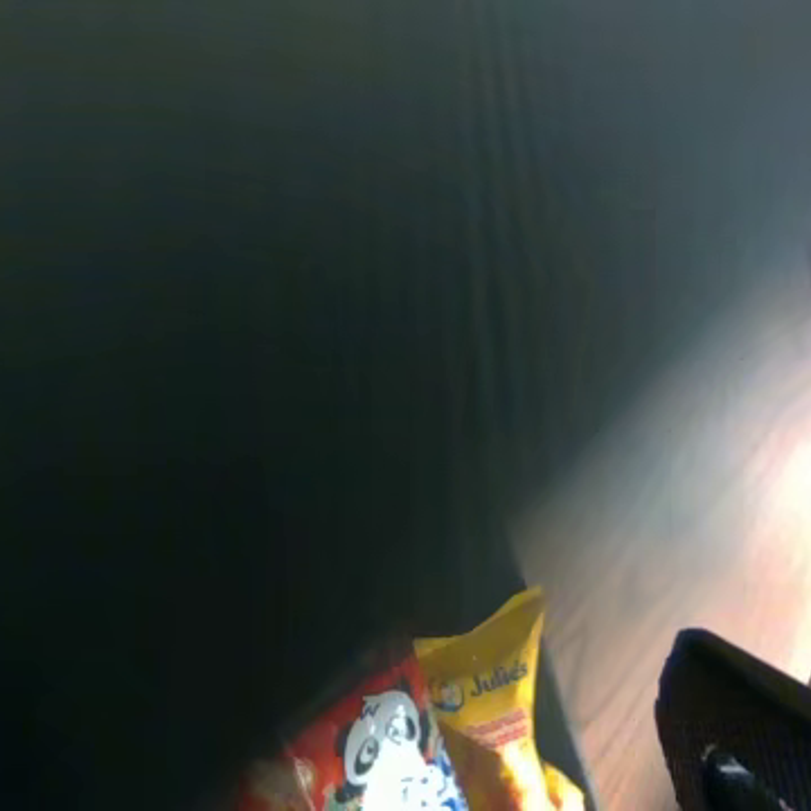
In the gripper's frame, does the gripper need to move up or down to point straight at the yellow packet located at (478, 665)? For pointing at the yellow packet located at (478, 665), the required vertical shift in the gripper frame is down.
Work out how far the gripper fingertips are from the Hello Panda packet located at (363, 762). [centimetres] The Hello Panda packet located at (363, 762) is 12.5 centimetres away.
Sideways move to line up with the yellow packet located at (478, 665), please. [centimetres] 5.6 centimetres right.
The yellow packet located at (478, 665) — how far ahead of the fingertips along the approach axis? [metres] The yellow packet located at (478, 665) is 0.113 metres ahead.
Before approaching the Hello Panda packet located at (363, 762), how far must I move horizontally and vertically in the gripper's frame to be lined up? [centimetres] The sideways and vertical offset from the gripper's axis to the Hello Panda packet located at (363, 762) is 1.4 centimetres right and 10.5 centimetres down.
